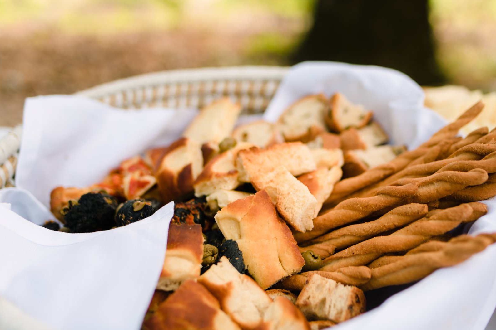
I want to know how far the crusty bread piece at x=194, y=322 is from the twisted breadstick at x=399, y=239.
Around 14.4 centimeters, point to point.

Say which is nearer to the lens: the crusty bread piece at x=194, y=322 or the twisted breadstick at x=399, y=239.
Looks like the crusty bread piece.

